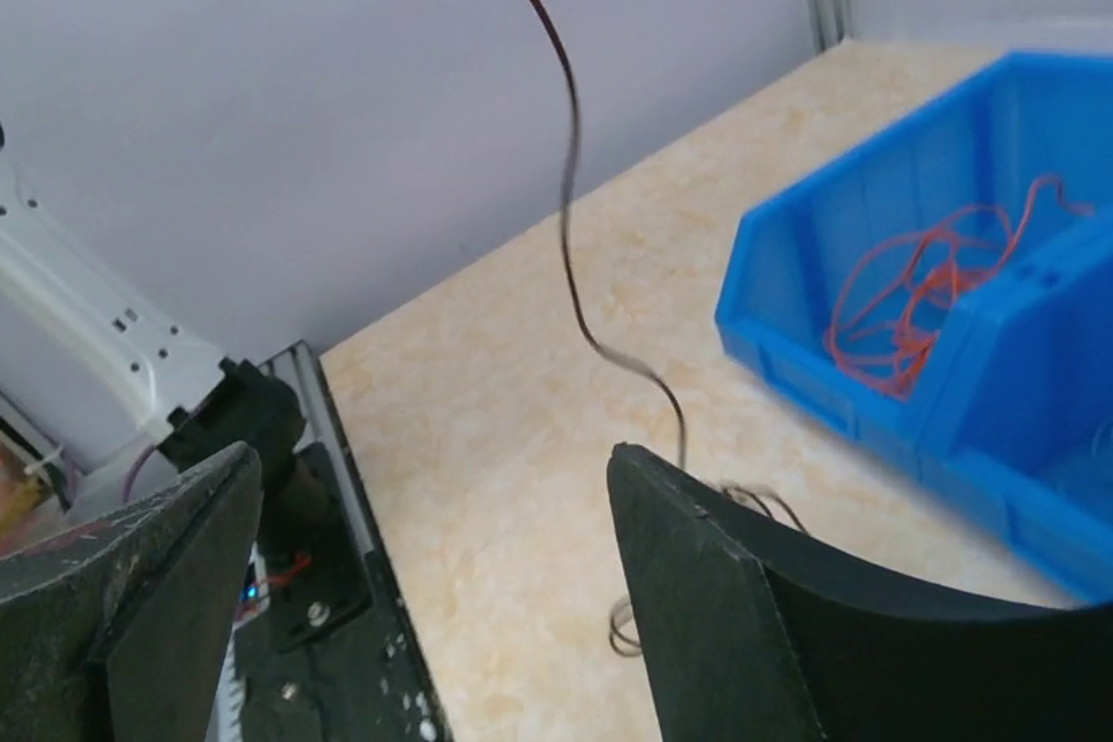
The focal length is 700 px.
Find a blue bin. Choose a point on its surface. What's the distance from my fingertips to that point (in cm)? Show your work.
Where the fingertips would meet: at (438, 456), depth ≈ 14.9 cm
Blue bin: at (1037, 120), depth ≈ 41.7 cm
Ahead = object depth - fingertip depth = 41.7 - 14.9 = 26.8 cm
Right of the fingertips ≈ 35.5 cm
Down from the fingertips ≈ -16.5 cm
Distance = sqrt(ahead^2 + right^2 + down^2) = sqrt(26.8^2 + 35.5^2 + (-16.5)^2) = 47.4 cm
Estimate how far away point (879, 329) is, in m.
0.441
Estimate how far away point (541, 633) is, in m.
0.392
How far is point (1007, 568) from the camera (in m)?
0.314
